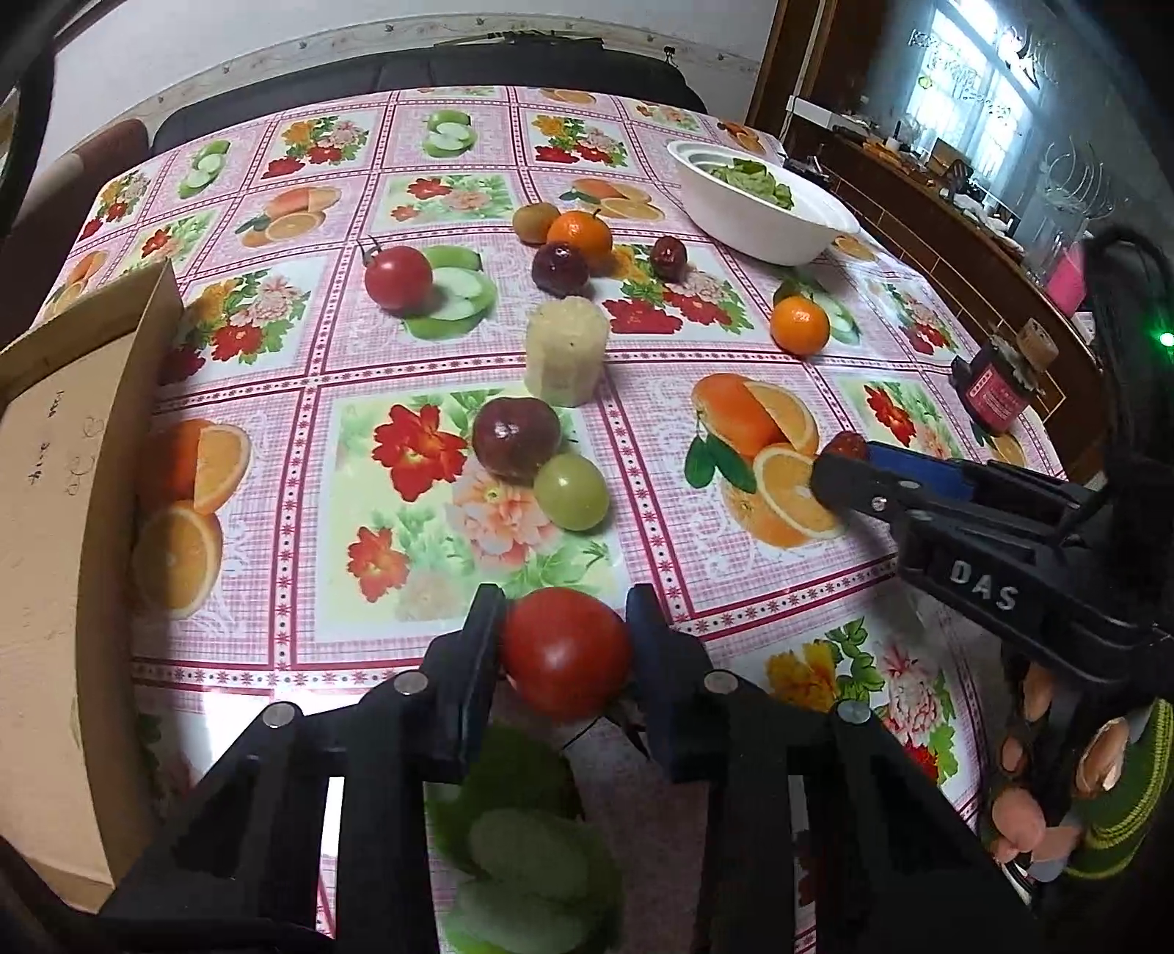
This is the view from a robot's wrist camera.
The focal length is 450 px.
the green grape real width: 2.1 cm
the red tomato located at x=564, y=643 or the green grape farther away: the green grape
measured distance the green grape located at x=569, y=485 to the red tomato located at x=564, y=643: 5.1 cm
